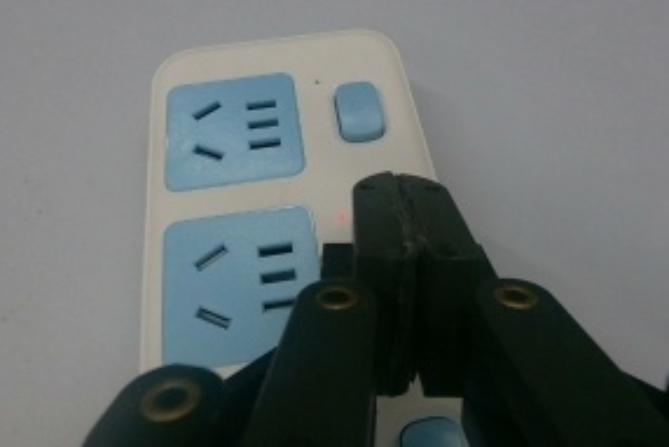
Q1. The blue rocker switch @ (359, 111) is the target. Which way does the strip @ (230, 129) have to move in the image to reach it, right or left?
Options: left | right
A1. right

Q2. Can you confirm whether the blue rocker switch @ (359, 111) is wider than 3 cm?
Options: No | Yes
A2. No

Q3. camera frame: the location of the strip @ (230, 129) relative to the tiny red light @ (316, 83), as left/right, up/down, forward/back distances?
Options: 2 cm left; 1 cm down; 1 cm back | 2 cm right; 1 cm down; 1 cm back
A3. 2 cm left; 1 cm down; 1 cm back

